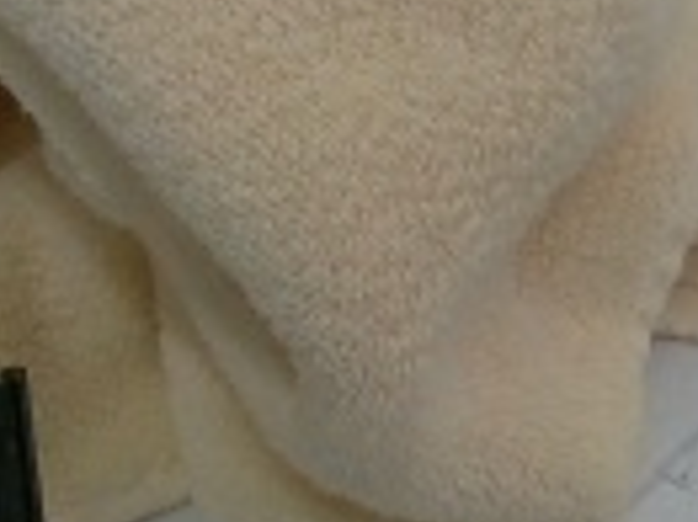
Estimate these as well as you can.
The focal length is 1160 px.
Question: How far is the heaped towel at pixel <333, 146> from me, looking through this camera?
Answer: 15.4 cm.

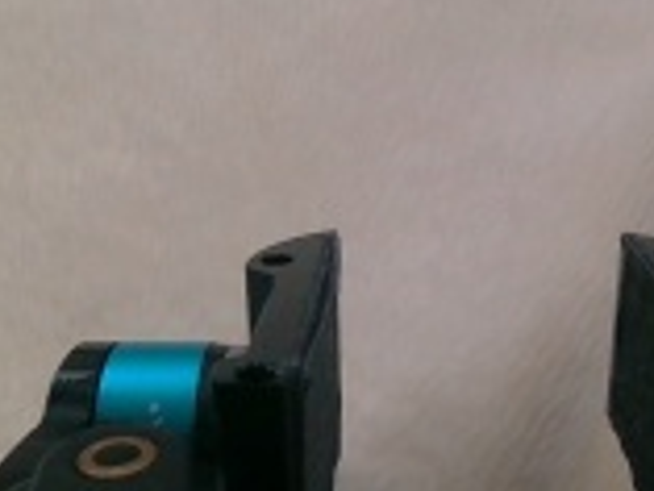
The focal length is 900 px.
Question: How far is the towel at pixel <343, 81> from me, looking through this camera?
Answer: 19.6 cm.

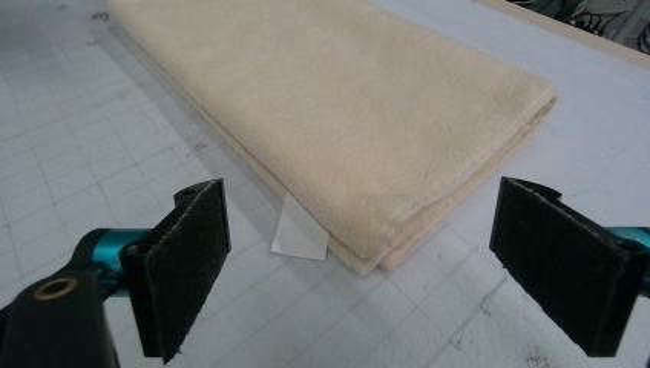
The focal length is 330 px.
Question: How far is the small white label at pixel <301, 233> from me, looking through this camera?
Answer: 17.9 cm.

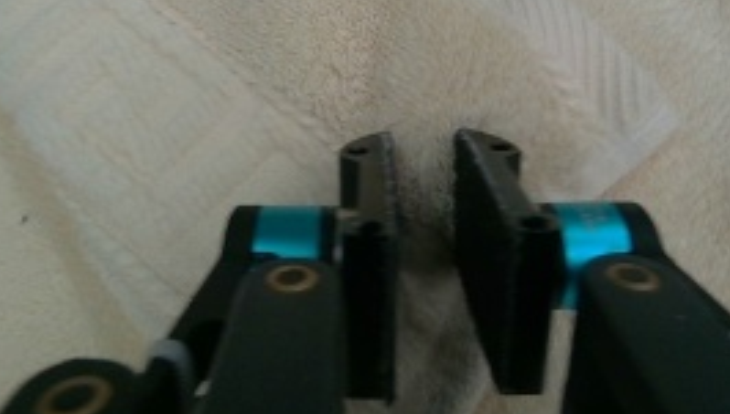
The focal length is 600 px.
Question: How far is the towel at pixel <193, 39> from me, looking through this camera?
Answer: 14.4 cm.

